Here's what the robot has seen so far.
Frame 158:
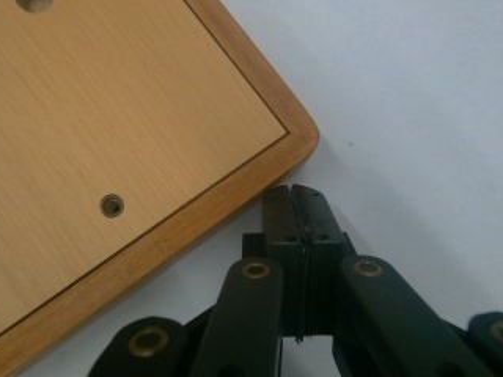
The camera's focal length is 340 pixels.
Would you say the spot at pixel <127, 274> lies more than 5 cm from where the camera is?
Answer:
yes
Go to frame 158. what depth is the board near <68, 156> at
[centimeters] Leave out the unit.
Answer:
9.7
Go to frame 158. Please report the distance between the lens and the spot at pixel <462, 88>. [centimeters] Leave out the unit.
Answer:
13.1
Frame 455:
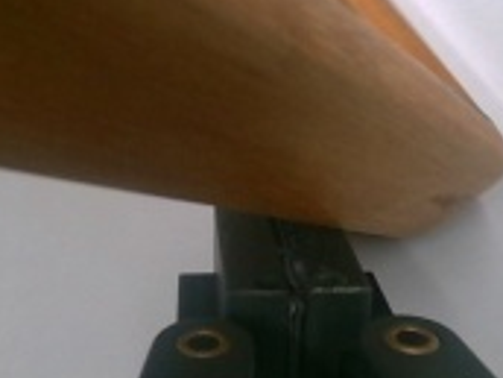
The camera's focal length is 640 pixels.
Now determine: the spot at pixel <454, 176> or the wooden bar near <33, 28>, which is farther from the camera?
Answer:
spot at pixel <454, 176>
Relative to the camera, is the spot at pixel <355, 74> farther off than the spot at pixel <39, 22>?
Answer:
yes
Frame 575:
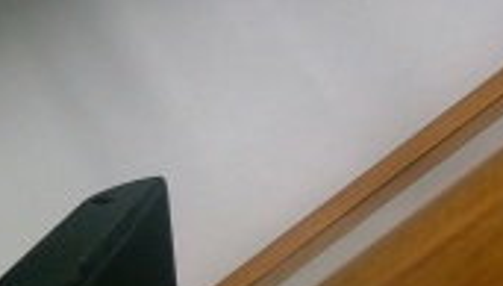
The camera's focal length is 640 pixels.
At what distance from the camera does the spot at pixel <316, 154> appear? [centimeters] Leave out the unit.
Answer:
20.5
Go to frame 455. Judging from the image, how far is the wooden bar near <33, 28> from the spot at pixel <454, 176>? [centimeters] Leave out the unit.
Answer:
6.4
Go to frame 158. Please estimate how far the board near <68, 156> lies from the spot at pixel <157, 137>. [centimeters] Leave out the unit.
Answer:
2.5
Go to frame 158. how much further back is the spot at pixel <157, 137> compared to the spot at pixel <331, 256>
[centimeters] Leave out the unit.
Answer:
2.6
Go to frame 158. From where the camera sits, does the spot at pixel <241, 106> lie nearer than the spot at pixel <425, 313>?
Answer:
no
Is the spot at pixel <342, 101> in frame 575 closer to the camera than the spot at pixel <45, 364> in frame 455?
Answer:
no
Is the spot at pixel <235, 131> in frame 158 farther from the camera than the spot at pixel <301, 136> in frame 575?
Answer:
no
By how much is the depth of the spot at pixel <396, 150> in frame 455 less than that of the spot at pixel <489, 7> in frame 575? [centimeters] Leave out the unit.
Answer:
11.7
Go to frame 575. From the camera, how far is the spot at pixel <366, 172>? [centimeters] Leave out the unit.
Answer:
19.6
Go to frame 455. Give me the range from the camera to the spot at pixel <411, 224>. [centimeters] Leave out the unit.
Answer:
9.5
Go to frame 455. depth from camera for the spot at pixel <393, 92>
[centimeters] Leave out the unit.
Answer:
6.8
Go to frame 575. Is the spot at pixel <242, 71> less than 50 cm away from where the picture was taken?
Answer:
yes
